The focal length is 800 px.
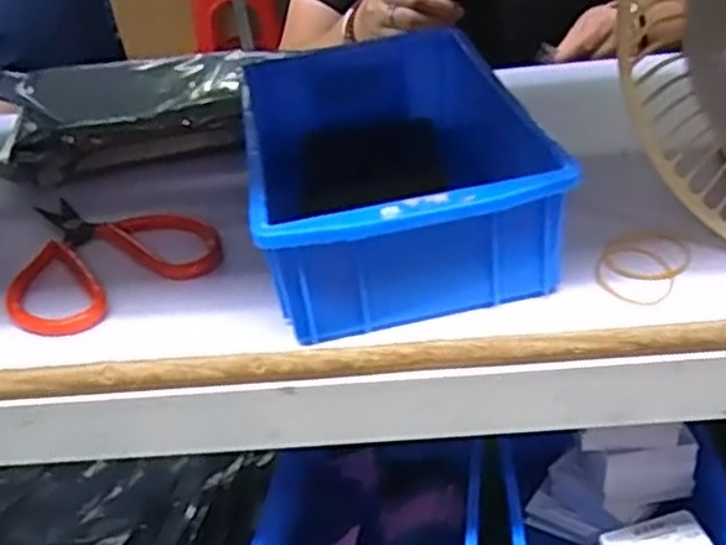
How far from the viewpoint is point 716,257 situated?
0.359m

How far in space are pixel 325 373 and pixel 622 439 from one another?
212 mm

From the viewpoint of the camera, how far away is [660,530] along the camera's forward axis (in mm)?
449

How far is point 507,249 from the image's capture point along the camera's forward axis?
0.332 meters

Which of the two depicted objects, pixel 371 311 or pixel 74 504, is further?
pixel 74 504

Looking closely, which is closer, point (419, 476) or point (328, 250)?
point (328, 250)

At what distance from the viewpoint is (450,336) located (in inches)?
13.53

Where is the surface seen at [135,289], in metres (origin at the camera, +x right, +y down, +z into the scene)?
(-0.114, 0.008, 0.414)

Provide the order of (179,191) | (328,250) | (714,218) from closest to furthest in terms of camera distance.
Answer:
(328,250) → (714,218) → (179,191)

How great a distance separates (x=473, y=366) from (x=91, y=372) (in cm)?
16.5

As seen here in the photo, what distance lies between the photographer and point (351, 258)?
1.046 ft

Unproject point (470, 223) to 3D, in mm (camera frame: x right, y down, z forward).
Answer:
(43, -19, 318)

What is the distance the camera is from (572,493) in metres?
0.514

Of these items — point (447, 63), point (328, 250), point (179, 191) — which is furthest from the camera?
point (179, 191)

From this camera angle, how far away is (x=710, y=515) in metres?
0.455

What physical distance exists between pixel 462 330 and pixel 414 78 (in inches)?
7.40

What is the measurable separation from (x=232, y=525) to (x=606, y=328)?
30.3 cm

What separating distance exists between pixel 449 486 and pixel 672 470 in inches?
5.55

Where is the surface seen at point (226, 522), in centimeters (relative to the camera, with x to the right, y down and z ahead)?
(-8.8, 16.1, 52.5)

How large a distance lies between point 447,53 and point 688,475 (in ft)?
0.947

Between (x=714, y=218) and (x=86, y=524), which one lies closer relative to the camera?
(x=714, y=218)

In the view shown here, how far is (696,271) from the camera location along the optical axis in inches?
13.87

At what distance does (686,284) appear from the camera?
0.346m
